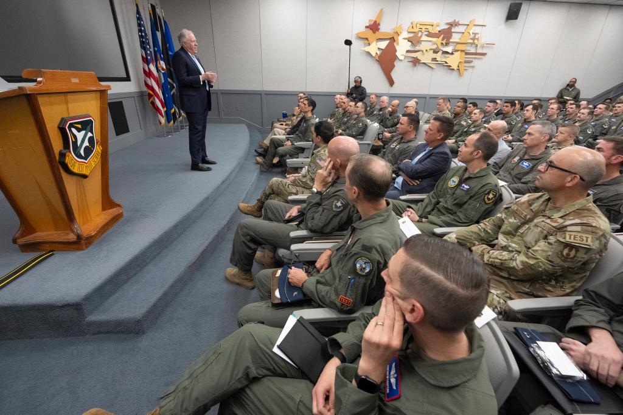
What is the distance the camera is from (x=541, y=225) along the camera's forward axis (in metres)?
1.26

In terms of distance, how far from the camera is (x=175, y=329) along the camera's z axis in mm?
1573

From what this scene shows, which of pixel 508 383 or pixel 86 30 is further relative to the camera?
pixel 86 30

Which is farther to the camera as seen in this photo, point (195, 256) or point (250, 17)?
point (250, 17)

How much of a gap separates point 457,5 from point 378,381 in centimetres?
812

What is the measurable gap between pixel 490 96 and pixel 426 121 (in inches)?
149

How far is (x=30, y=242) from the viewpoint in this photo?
5.20 feet

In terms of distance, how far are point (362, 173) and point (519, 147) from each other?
2.56m

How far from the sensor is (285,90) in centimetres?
672

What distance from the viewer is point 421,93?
6.98 meters

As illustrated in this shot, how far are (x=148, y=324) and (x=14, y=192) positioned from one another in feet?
3.28

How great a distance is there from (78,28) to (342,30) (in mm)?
5026

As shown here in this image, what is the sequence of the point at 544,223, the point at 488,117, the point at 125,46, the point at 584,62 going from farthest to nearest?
the point at 584,62, the point at 488,117, the point at 125,46, the point at 544,223

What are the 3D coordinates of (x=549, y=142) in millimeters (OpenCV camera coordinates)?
(2298, -633, 2699)

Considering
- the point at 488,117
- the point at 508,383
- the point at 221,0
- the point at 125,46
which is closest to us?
the point at 508,383

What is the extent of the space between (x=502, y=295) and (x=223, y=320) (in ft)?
4.83

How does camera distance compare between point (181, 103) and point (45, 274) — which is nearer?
point (45, 274)

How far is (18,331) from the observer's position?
4.61 ft

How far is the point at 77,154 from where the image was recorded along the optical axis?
1.57 m

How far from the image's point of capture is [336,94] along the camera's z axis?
271 inches

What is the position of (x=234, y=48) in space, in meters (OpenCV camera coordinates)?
(-1.74, -3.58, 6.30)

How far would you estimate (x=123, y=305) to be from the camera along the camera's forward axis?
1.53m

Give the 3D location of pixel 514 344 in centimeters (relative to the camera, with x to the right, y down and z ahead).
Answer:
(67, 45, 93)
